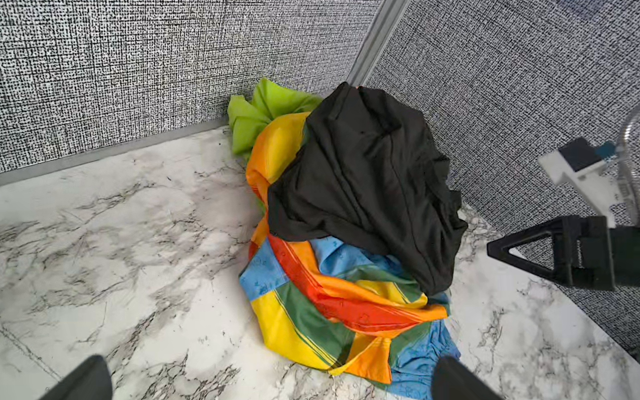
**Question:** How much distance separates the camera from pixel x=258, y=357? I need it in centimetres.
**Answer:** 37.4

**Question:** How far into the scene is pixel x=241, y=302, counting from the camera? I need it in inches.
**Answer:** 15.7

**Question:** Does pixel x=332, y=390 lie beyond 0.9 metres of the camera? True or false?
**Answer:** false

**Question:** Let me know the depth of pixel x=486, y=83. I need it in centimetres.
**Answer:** 70.2

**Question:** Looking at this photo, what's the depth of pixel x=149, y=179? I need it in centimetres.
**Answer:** 44.0

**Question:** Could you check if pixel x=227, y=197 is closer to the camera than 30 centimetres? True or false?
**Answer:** false

